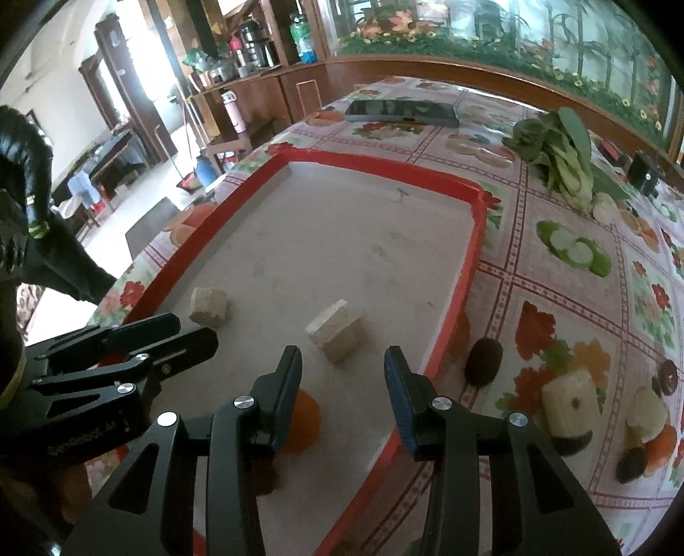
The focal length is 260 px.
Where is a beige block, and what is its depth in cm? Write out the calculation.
Pixel: (338, 331)
Edge pixels: (318, 347), (358, 313)
Span in the image = sqrt((358 - 318)**2 + (347 - 313)**2) = 52 px
Physical span ~ 2.7 cm
Distance = focal length * physical span / span in the image = 260 * 2.7 / 52 = 13.5 cm
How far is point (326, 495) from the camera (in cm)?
10.3
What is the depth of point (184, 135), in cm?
286.5
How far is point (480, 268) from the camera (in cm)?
16.5
